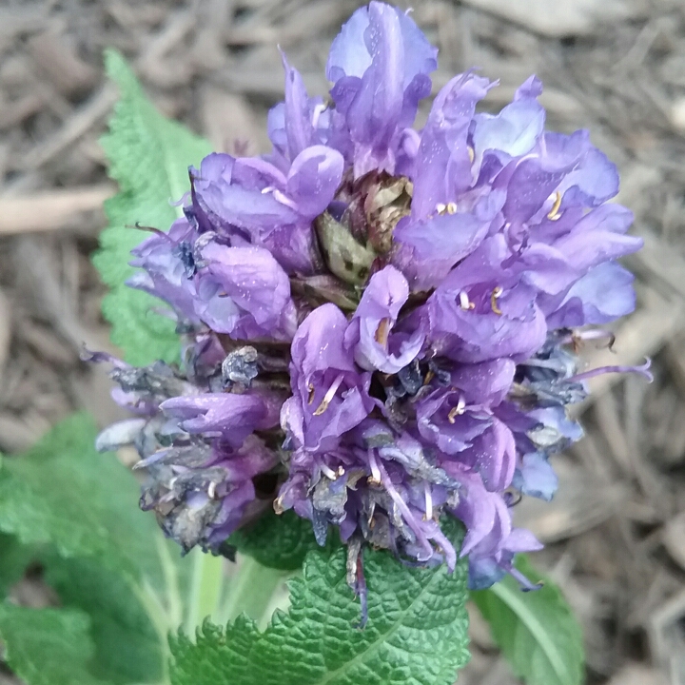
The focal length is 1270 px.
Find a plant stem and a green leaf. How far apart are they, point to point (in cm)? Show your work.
Plant stem: at (204, 589), depth ≈ 14.4 cm
Green leaf: at (142, 202), depth ≈ 14.9 cm
Gap in the image plane ≈ 4.5 cm
Depth gap = 14.9 − 14.4 = 0.5 cm
Straight-line distance = √(gap in the image plane² + depth gap²) = √(4.5² + 0.5²) = 4.5 cm
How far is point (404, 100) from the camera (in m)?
0.12
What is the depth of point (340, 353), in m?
0.11
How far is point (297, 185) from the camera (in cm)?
11.0
